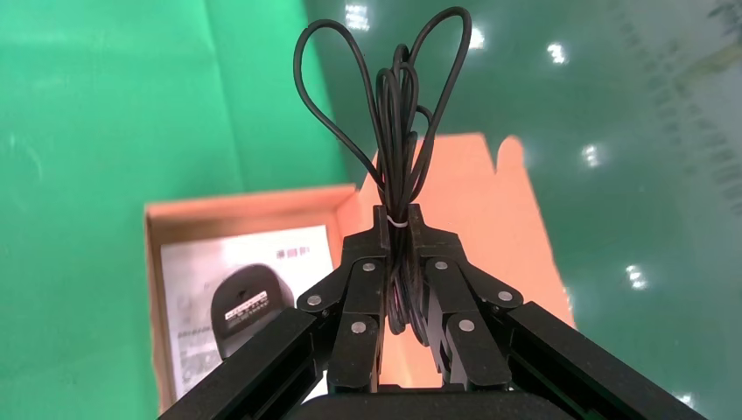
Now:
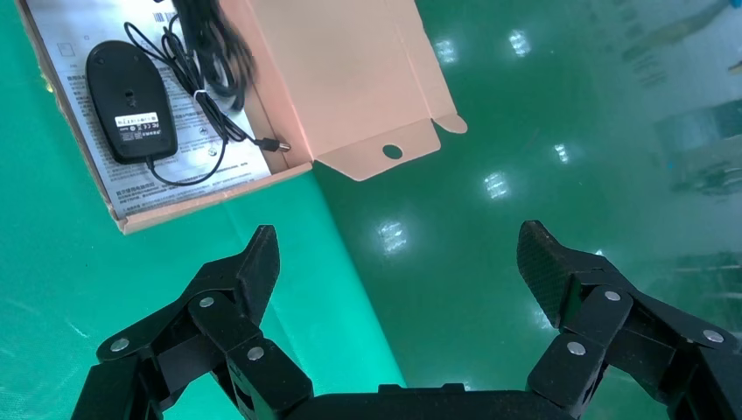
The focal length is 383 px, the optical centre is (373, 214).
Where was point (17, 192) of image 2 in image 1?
out of view
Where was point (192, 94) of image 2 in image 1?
hidden
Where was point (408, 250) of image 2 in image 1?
out of view
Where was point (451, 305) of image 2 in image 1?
out of view
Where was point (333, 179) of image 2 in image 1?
out of view
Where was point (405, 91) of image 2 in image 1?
hidden
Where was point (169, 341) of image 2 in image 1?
on the gripper
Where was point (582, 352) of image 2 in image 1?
on the gripper
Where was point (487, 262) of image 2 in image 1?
out of view
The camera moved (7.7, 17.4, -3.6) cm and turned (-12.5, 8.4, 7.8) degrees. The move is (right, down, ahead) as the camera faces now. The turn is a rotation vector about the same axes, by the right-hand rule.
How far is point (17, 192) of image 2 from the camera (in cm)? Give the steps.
Same point in image 1: out of view, so can't triangulate
Depth by eye ≈ 30.0 cm
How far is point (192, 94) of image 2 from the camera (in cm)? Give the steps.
Same point in image 1: hidden, so can't triangulate
Depth by eye ≈ 38.5 cm
